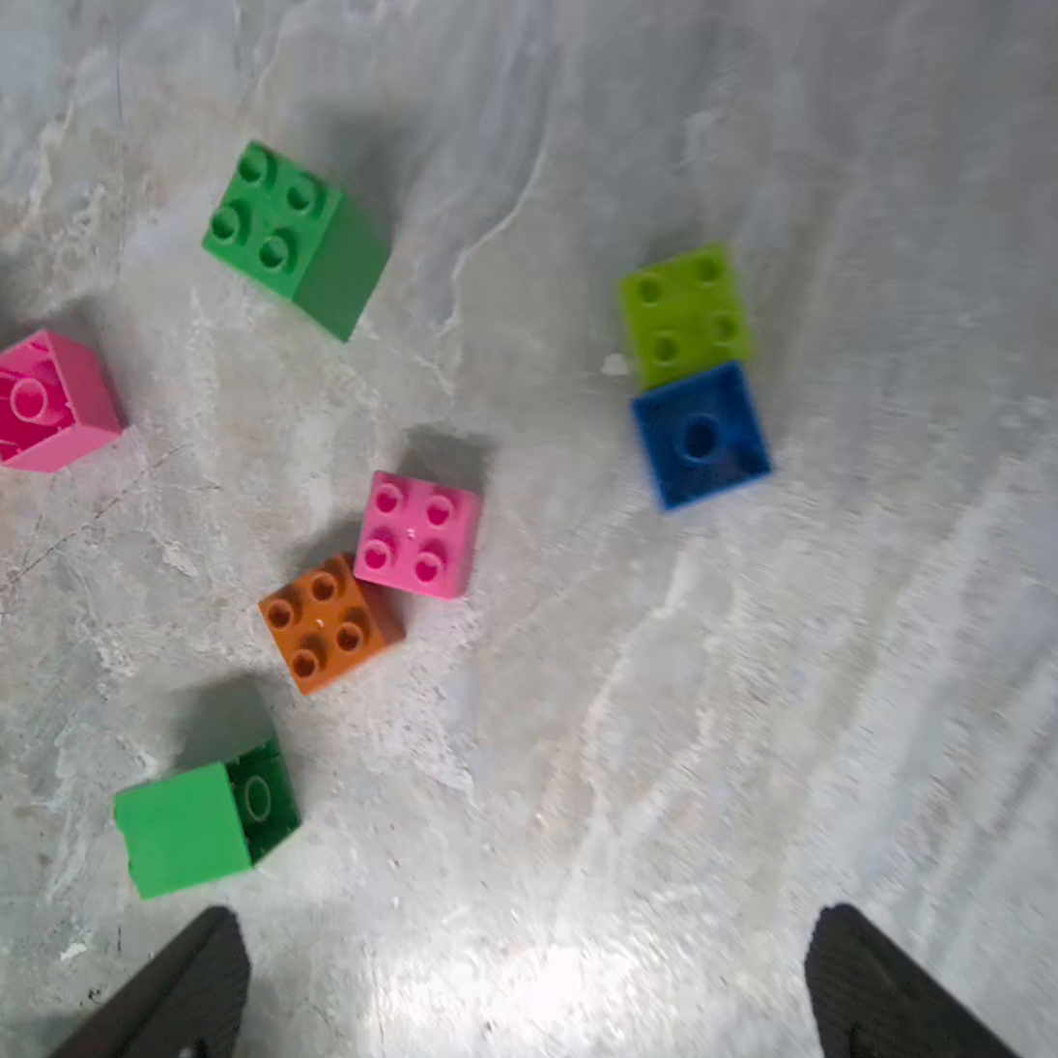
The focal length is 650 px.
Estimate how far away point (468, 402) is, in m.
0.219
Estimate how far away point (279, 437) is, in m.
0.227
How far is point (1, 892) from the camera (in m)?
0.238
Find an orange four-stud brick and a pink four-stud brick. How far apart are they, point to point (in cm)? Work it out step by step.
Orange four-stud brick: at (324, 621), depth ~ 20.4 cm
Pink four-stud brick: at (419, 533), depth ~ 20.0 cm
Gap across the image ~ 4.0 cm
Depth gap = 20.4 - 20.0 = 0.4 cm
Distance = sqrt(gap across the image**2 + depth gap**2) = sqrt(4.0**2 + 0.4**2) = 4.0 cm
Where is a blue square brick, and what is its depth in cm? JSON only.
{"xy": [701, 438], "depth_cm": 18.9}
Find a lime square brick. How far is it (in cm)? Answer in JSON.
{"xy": [687, 309], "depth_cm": 18.7}
